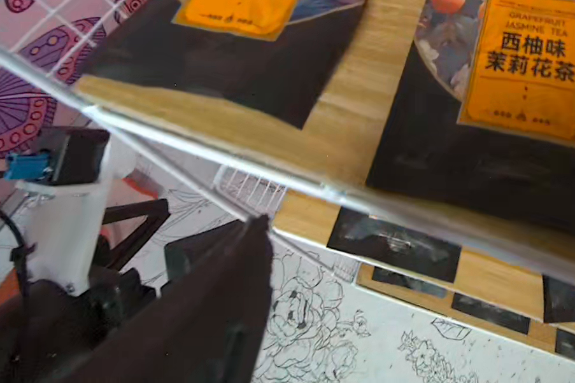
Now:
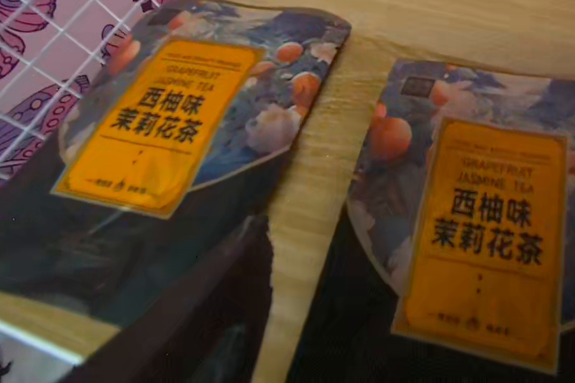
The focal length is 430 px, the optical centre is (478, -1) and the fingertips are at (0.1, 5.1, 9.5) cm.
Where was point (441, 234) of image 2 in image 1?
[493, 62]
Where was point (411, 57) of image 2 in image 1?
out of view
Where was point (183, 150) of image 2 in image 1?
out of view
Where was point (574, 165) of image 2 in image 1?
out of view
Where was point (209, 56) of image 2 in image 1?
out of view
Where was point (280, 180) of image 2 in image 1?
[357, 26]
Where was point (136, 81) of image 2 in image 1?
out of view
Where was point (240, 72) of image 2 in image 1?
out of view
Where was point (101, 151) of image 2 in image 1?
out of view
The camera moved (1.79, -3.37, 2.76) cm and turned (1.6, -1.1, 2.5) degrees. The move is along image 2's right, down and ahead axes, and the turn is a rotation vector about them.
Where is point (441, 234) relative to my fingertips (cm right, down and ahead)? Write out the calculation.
In image 1: (493, 62)
Lens distortion: small
Without the rotation = (493, 62) rotated by (-1.6, 1.1, -2.5) degrees = (504, 73)
Parallax in y = 73 - 234 = -161 px
Pixels from centre = 73 - (-1) = 74 px
Depth = (focal length * move down - pixels from centre * move ahead) / parallax = (430 * (-3.37) - 74 * 2.76) / (-161) = (-1449.1 - 204.24) / (-161) = -1653.34 / (-161) = 10.3 cm
Right of the camera ≈ -0.9 cm
Down from the camera ≈ 5.3 cm
Offset = (right, down, depth) - fingertips = (-0.9, 5.3, 10.3) - (0.1, 5.1, 9.5) = (-1.0, 0.2, 0.8) cm
Between the fingers? maybe
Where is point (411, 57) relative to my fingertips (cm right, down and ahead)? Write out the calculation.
In image 1: out of view, so can't triangulate
Depth by eye ≈ 14.7 cm
Right of the camera = (x - centre x) * depth / focal length = (411 - 478) * 14.7 / 430 = -2.3 cm
Down from the camera = (y - centre y) * depth / focal length = (57 - (-1)) * 14.7 / 430 = 2.0 cm
Offset = (right, down, depth) - fingertips = (-2.3, 2.0, 14.7) - (0.1, 5.1, 9.5) = (-2.4, -3.1, 5.2) cm
Between the fingers? no
